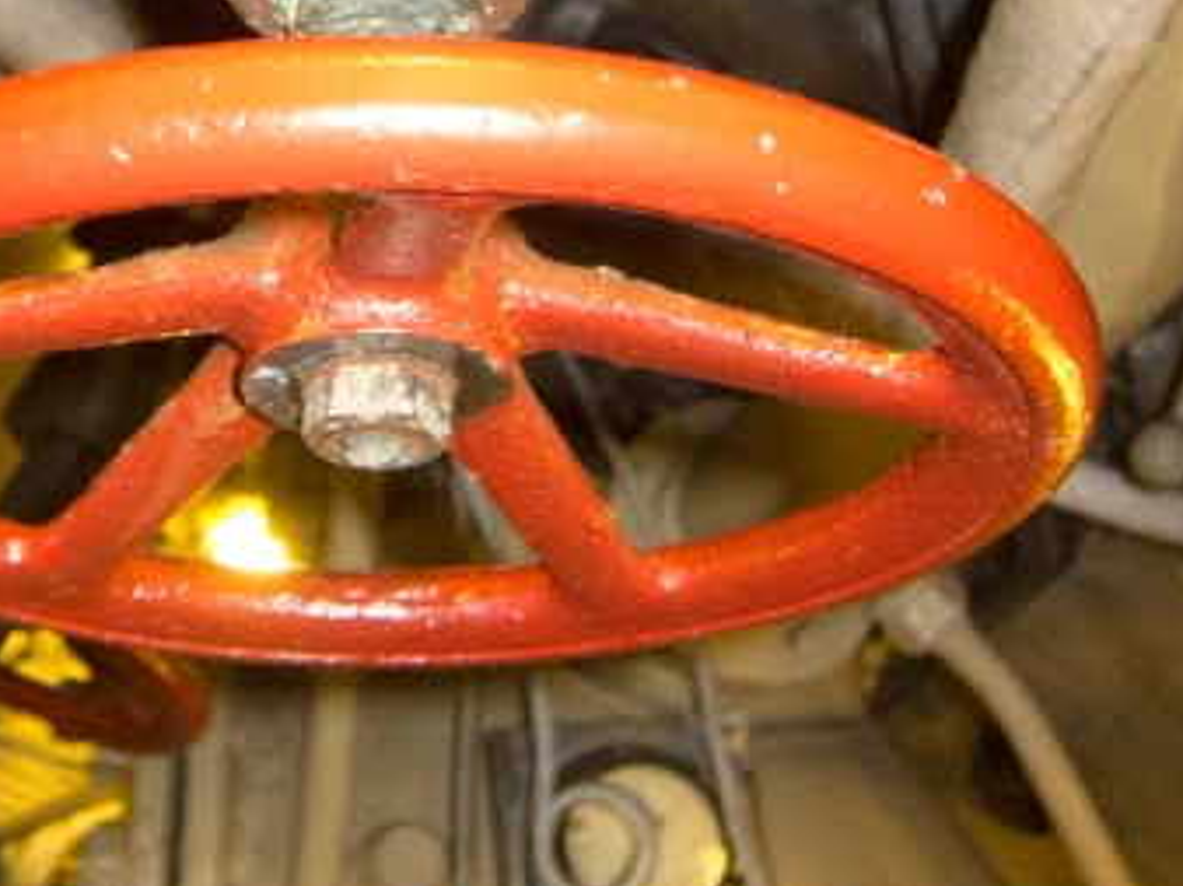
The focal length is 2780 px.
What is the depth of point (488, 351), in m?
0.755
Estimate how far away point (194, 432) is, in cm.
82.7
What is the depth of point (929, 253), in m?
0.656
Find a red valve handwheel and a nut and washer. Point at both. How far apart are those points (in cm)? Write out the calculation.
Red valve handwheel: at (386, 260), depth ~ 73.0 cm
Nut and washer: at (376, 397), depth ~ 74.0 cm
Difference in the image plane ~ 3.7 cm
Depth difference = 74.0 - 73.0 = 1.0 cm
Distance = sqrt(difference in the image plane**2 + depth difference**2) = sqrt(3.7**2 + 1.0**2) = 3.8 cm
